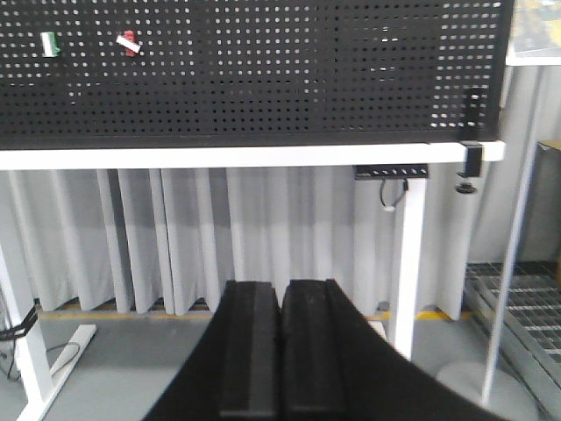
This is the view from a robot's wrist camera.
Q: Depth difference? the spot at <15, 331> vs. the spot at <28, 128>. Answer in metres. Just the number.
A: 0.42
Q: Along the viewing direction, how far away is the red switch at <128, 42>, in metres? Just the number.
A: 0.70
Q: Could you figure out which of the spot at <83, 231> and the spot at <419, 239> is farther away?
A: spot at <83, 231>
